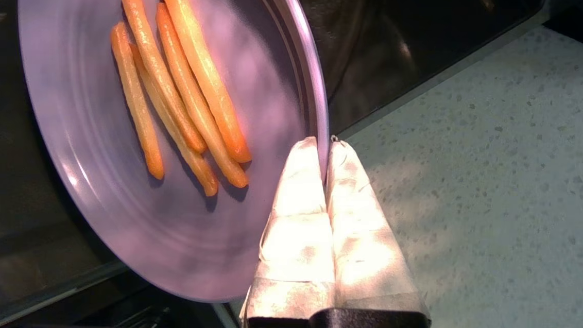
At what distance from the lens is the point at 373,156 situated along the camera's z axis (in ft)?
0.717

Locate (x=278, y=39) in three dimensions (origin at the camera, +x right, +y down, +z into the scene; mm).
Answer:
(-5, -49, 132)

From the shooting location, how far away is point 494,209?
188mm

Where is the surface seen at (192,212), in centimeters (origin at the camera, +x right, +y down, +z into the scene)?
(-5.5, 2.7, 18.3)

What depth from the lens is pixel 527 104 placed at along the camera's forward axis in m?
0.173

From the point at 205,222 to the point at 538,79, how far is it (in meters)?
0.188

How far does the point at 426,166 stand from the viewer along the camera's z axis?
7.96 inches

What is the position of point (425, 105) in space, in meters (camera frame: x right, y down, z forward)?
(0.079, -0.035, 0.197)

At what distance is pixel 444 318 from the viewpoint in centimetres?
21.4

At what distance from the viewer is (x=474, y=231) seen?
0.638 feet

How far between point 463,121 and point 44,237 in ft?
0.993

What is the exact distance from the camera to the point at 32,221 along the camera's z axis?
0.799 feet

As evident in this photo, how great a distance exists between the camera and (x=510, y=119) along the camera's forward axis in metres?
0.177

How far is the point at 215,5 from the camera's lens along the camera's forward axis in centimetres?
14.6

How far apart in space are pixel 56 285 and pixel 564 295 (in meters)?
0.334

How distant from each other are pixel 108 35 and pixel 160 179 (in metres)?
0.083

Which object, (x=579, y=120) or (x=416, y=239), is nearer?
(x=579, y=120)

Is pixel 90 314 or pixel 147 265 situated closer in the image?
pixel 147 265

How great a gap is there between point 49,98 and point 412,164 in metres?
0.212

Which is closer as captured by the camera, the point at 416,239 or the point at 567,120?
the point at 567,120

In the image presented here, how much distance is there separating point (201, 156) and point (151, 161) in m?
0.034
